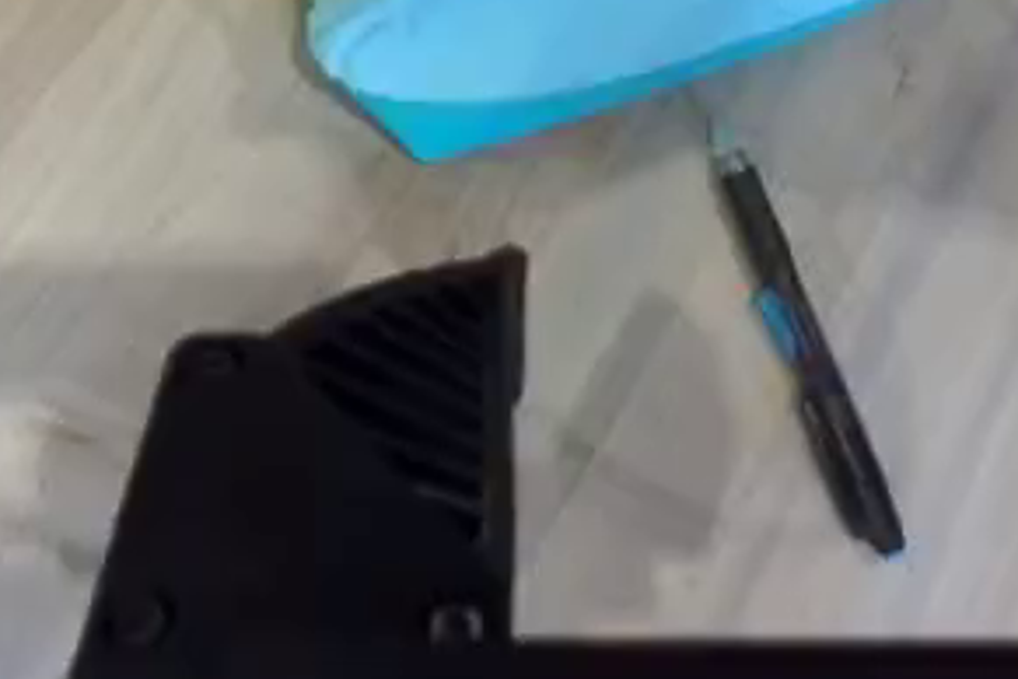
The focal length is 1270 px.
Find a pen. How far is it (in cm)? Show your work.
Pixel: (855, 477)
Edges: (713, 139), (885, 553)
Apparent span = sqrt((885 - 713)^2 + (553 - 139)^2) = 448 px
Physical span: about 13.7 cm
Depth = focal length * physical span / apparent span = 1270 * 13.7 / 448 = 38.8 cm
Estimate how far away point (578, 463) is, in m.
0.371
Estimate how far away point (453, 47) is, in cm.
33.0
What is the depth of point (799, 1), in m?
0.365
